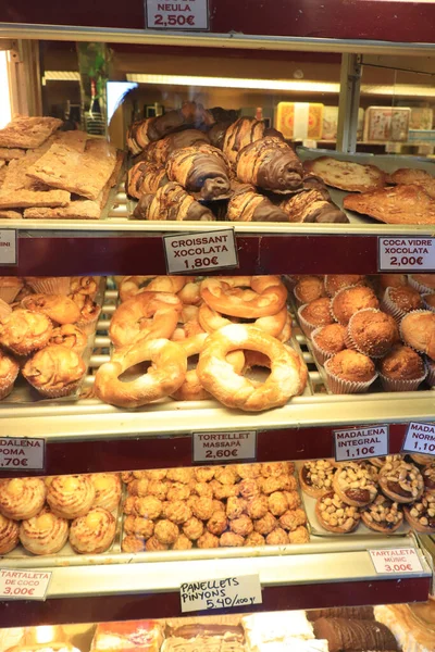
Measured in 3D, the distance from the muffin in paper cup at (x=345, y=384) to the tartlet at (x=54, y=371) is 37.2 centimetres.
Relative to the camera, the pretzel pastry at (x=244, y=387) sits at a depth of 110.5 centimetres.
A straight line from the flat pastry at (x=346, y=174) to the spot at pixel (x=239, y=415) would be 41.9 centimetres long.
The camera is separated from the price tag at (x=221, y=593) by 118.2 centimetres.
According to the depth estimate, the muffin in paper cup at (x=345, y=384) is 117.8 centimetres from the camera.
